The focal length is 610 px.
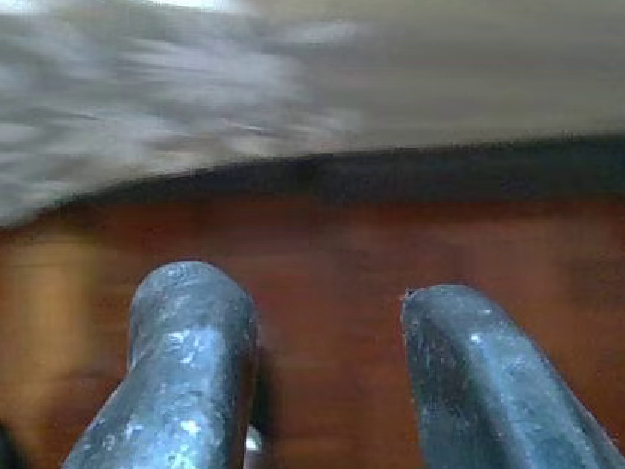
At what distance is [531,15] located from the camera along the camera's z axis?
0.316 meters

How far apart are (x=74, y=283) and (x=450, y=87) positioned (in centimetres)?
65.3

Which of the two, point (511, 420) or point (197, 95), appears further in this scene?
point (197, 95)

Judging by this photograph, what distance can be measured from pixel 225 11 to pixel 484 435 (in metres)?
0.275

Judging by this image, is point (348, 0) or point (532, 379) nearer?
point (532, 379)

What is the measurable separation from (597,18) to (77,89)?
0.939 ft

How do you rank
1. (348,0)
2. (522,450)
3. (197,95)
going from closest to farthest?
(522,450) < (348,0) < (197,95)

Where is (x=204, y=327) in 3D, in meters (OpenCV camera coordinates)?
(-0.013, 0.012, 0.074)

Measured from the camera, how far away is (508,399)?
6.4 cm

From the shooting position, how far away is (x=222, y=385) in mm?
66

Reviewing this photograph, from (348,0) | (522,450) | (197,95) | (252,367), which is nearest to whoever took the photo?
(522,450)

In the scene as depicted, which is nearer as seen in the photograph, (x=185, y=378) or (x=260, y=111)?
(x=185, y=378)

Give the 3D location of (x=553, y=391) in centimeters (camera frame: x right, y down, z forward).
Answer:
(2.6, 1.7, 6.5)

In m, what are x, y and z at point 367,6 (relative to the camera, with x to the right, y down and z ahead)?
(0.027, -0.112, 0.305)

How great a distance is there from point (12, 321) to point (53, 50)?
2.129 feet

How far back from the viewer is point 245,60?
0.340 meters

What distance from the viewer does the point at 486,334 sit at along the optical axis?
74mm

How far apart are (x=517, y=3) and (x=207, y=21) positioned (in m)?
0.156

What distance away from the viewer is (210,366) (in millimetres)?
68

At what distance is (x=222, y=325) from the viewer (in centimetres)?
7.7

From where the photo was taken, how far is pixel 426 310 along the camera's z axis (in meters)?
0.088

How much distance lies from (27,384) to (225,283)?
34.28 inches

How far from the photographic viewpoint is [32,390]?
840 millimetres
